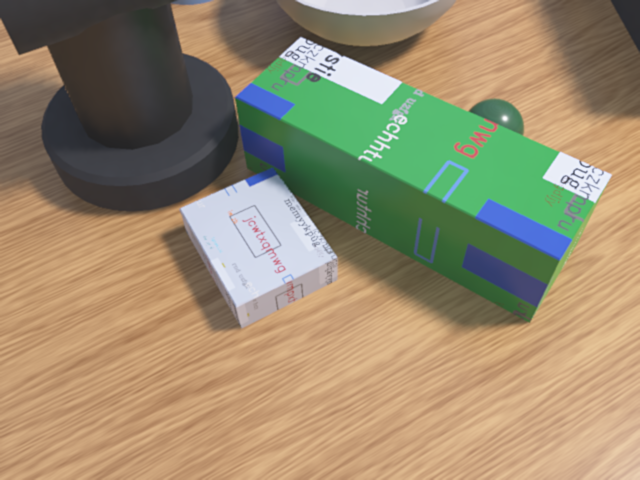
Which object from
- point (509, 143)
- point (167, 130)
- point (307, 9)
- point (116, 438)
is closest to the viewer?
point (116, 438)

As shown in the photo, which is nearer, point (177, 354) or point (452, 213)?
point (452, 213)

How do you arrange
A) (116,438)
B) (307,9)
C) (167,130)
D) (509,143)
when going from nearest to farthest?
(116,438) → (509,143) → (167,130) → (307,9)

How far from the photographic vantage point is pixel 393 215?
0.411 metres

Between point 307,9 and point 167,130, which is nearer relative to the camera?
point 167,130

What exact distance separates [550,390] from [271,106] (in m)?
0.236

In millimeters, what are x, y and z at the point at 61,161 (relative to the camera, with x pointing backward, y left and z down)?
(-445, 171, -52)

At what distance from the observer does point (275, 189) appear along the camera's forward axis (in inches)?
17.13

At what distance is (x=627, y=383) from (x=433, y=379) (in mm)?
109

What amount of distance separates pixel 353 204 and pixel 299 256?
0.175 feet

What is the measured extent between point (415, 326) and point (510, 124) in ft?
0.501

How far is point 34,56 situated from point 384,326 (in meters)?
0.378

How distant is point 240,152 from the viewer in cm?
49.2

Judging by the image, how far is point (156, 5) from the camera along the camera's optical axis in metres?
0.382

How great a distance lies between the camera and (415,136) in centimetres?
40.1

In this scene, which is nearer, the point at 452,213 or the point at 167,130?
the point at 452,213

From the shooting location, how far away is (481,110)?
0.454 m

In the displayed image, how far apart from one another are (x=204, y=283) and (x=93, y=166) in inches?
4.23

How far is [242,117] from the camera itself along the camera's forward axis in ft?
1.433

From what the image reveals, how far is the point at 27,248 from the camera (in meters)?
0.447

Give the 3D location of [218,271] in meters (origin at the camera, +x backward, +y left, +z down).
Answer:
(-0.400, 0.060, 0.019)

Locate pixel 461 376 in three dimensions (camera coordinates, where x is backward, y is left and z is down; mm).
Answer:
(-386, -81, 78)

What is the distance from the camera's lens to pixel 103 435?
0.372 metres
